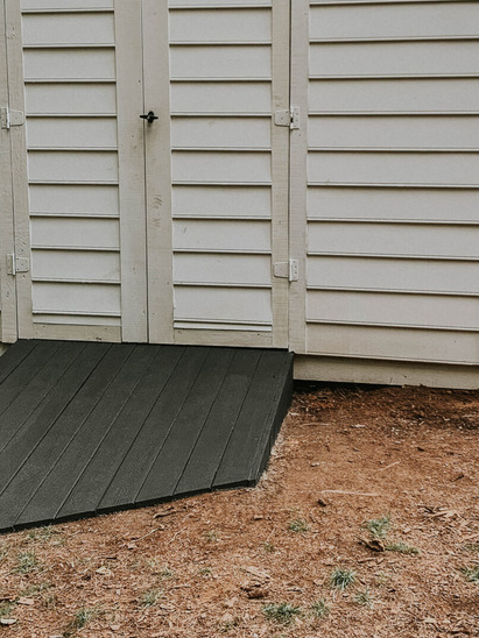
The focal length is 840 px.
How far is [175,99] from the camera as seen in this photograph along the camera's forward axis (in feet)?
14.2

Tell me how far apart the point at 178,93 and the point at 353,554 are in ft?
8.21

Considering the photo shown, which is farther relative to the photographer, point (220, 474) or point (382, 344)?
point (382, 344)

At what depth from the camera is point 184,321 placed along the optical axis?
180 inches

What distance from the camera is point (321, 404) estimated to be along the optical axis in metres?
4.48

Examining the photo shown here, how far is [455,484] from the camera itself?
11.5ft

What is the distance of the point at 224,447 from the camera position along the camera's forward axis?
3700mm

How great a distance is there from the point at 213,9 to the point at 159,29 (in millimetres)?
308

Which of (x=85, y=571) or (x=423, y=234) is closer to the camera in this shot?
(x=85, y=571)

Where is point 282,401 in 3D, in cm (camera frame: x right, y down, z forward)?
(21, 39, 412)

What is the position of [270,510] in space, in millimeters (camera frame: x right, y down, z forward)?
(121, 728, 3326)

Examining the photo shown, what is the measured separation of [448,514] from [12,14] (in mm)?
3306

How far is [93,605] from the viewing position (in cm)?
276

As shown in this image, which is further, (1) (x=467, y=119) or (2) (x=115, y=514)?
(1) (x=467, y=119)

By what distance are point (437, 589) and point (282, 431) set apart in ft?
4.84

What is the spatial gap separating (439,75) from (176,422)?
2106mm

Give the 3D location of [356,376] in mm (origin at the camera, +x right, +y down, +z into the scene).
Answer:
(623, 301, 4544)

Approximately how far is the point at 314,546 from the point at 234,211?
1948mm

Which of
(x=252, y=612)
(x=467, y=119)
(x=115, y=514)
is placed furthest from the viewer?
(x=467, y=119)

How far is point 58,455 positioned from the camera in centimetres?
373

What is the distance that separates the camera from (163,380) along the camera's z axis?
4261 millimetres

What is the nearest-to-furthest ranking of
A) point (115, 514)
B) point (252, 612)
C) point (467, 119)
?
1. point (252, 612)
2. point (115, 514)
3. point (467, 119)

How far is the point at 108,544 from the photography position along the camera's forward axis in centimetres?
315
